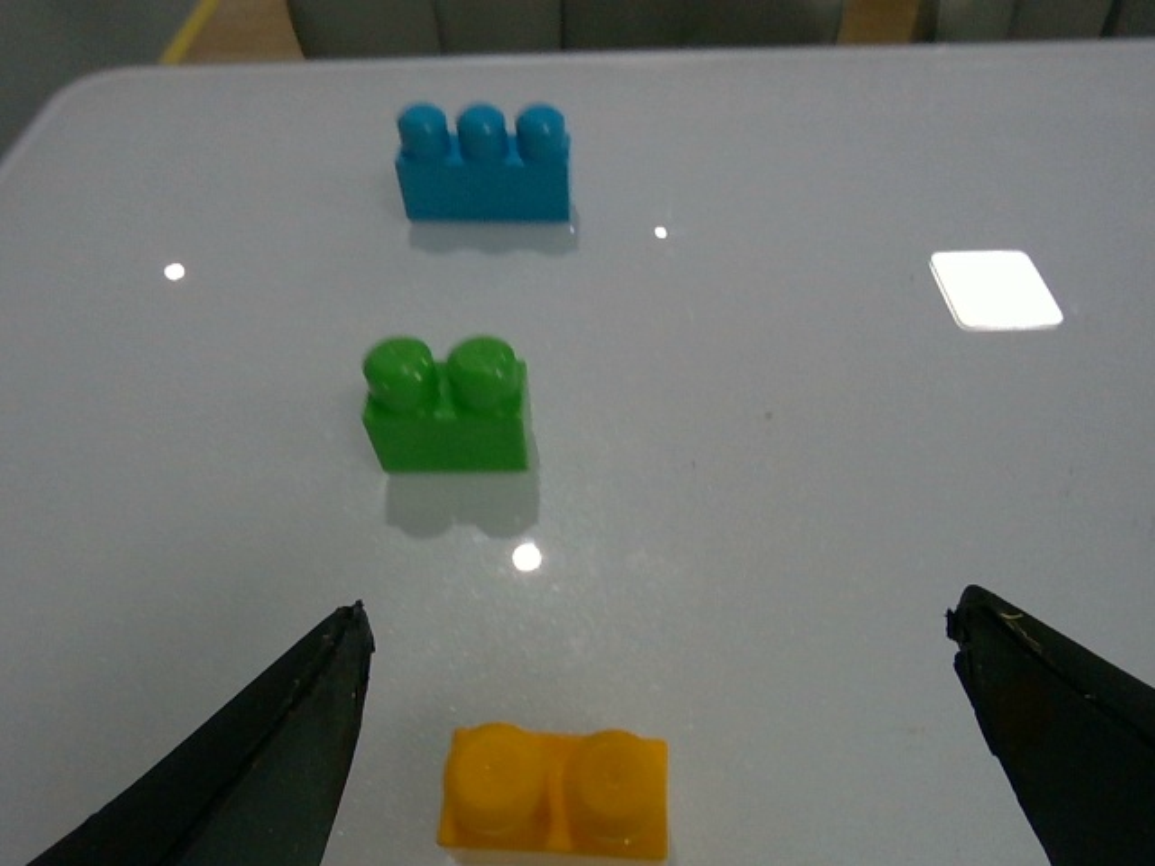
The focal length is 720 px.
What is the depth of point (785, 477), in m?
0.315
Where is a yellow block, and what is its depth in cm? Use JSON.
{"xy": [556, 791], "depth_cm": 19.0}
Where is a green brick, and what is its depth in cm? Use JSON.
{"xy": [446, 408], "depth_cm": 28.5}
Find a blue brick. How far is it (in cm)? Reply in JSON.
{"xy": [482, 163], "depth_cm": 39.3}
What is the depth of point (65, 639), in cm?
27.4
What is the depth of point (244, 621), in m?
0.277
